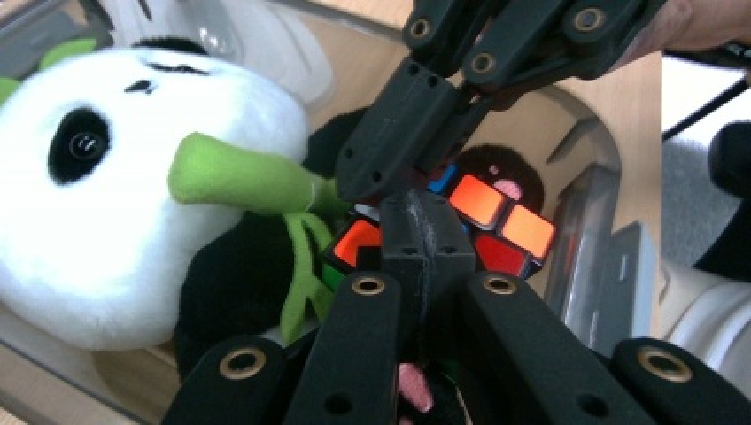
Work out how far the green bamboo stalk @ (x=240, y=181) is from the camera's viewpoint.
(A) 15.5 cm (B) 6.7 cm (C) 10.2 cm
(C)

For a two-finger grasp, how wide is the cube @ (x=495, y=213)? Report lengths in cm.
1.5 cm

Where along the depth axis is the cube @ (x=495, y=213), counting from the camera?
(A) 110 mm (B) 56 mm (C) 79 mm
(A)

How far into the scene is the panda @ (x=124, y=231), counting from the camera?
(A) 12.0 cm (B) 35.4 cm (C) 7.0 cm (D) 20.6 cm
(A)

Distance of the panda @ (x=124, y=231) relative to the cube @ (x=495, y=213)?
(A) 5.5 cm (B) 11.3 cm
(B)

